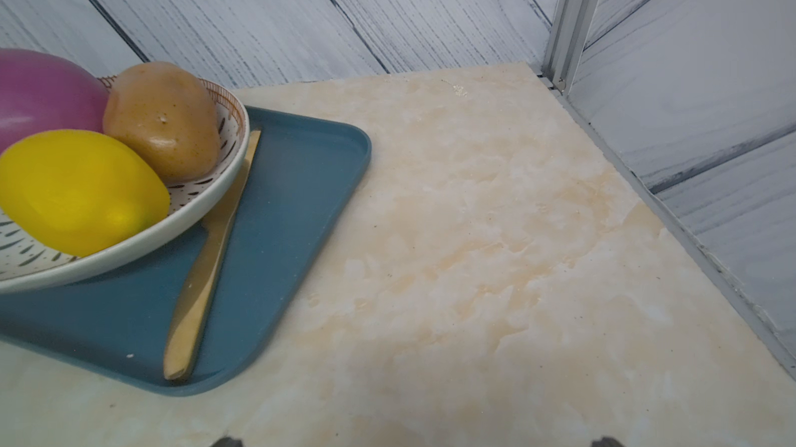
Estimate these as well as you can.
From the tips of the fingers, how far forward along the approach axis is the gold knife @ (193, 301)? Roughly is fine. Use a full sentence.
Only counting the approach direction, the gold knife @ (193, 301) is forward of the fingertip plane by 9cm.
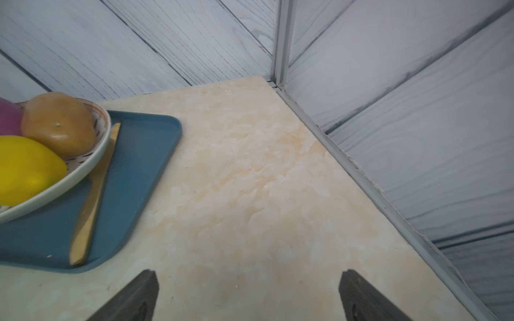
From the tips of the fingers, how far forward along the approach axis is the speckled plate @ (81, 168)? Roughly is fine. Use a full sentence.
Only counting the approach direction, the speckled plate @ (81, 168) is forward of the fingertip plane by 10cm.
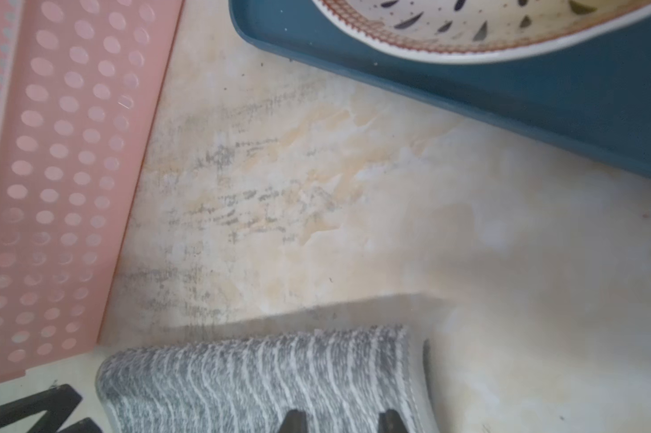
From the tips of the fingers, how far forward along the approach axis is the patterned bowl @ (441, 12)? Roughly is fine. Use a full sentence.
Only counting the approach direction, the patterned bowl @ (441, 12) is forward of the fingertip plane by 10cm.
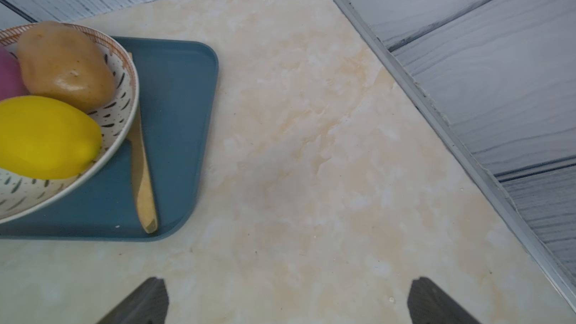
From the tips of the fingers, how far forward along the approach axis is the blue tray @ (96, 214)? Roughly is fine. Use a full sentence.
Only counting the approach direction, the blue tray @ (96, 214) is forward of the fingertip plane by 10cm.
